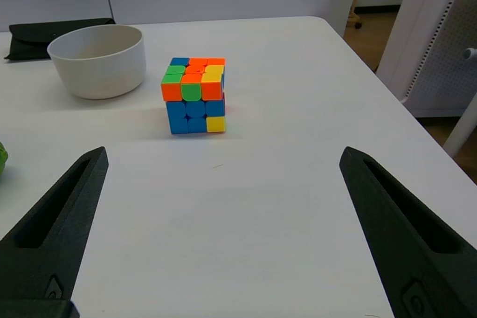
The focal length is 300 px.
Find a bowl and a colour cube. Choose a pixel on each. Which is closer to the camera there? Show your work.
Bowl: pixel (110, 42), depth ~ 41.3 cm
Colour cube: pixel (193, 94), depth ~ 28.4 cm
Comparison: 28.4 < 41.3
Closer: colour cube
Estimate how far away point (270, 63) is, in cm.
44.0
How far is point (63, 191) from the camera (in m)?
0.10
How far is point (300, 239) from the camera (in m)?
0.21
